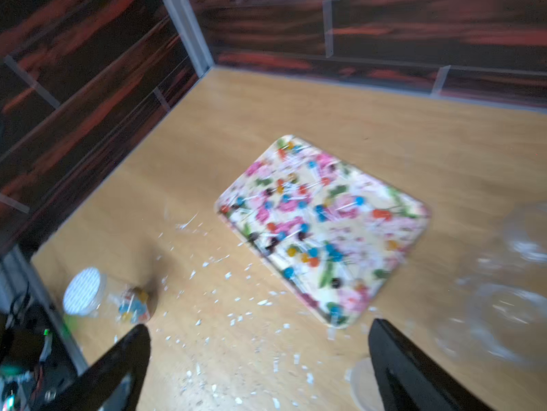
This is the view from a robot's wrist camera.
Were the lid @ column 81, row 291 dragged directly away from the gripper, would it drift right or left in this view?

Left

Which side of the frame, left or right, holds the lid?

Left

